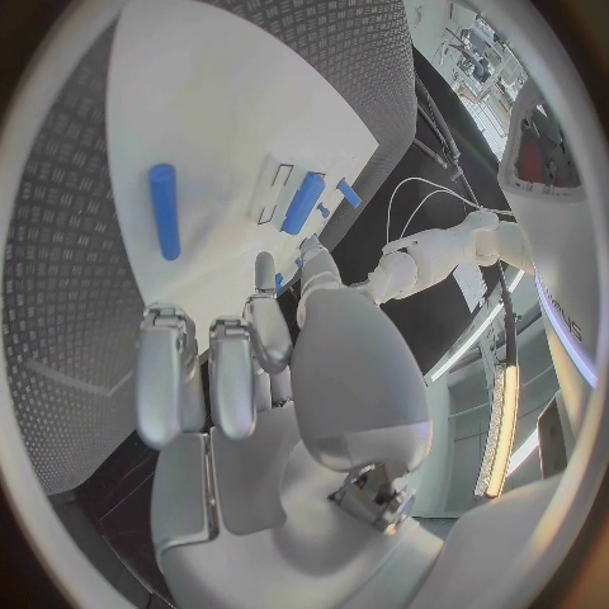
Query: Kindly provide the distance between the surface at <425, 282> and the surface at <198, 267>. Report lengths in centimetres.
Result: 40.4 centimetres
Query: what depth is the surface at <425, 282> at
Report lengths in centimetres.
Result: Its depth is about 31.1 centimetres.
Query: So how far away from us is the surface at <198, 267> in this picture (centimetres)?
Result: It's about 14.9 centimetres away.
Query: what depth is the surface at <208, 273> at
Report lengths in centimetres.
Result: Looks like 17.0 centimetres.
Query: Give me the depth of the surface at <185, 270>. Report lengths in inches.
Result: Its depth is about 5.4 inches.
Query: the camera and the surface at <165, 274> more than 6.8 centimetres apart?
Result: yes
